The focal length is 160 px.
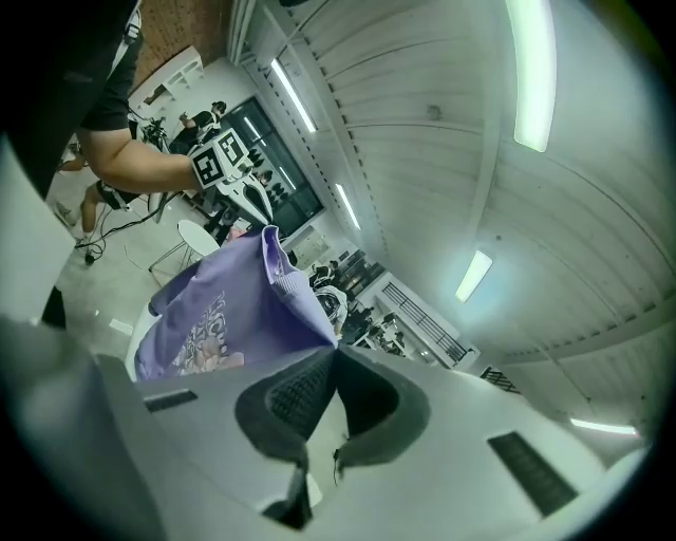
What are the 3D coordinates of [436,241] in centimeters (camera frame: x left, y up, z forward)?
(-153.7, 39.8, 219.4)

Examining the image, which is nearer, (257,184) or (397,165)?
(257,184)

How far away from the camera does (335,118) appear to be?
1.776m

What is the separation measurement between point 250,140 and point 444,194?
4152 mm

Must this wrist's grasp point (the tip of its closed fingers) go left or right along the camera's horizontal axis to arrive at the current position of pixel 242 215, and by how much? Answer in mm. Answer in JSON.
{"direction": "left", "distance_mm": 180}

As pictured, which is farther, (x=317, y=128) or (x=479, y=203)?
(x=317, y=128)

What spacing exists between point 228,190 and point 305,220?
490.4cm

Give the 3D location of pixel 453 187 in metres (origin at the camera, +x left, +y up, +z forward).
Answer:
(-1.220, 0.831, 1.338)

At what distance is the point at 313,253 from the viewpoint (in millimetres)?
4810

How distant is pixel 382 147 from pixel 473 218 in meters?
1.374

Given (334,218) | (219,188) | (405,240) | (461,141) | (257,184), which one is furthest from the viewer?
(334,218)

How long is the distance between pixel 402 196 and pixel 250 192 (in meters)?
2.352

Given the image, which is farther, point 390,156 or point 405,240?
point 405,240

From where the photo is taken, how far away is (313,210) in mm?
4856

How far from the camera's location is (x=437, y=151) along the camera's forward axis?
1188 mm

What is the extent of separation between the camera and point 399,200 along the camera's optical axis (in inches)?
89.38

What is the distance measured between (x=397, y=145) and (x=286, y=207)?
140.17 inches

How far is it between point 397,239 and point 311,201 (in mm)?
2900

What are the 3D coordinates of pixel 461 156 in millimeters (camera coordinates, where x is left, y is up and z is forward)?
(-1110, 985, 1033)

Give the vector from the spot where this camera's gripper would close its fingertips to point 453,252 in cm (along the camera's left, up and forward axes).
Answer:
(-170.1, 27.6, 189.2)

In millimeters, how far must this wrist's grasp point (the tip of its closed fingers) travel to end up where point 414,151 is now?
2040

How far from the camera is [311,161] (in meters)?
3.602

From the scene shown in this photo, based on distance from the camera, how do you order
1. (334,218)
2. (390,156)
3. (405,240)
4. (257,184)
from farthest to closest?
(334,218) > (405,240) > (390,156) > (257,184)

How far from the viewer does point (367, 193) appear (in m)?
2.849

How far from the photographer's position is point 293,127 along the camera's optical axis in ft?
9.482

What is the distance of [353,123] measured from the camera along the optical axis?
68.01 inches
